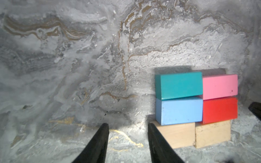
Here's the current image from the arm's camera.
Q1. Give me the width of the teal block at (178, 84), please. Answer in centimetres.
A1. 3 centimetres

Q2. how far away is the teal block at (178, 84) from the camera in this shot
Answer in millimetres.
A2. 114 millimetres

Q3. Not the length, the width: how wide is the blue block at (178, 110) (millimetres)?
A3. 31 millimetres

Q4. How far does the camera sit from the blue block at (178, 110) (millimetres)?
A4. 115 millimetres

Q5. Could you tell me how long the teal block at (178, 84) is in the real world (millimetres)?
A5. 63 millimetres

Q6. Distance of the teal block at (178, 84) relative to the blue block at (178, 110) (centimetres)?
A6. 3 centimetres

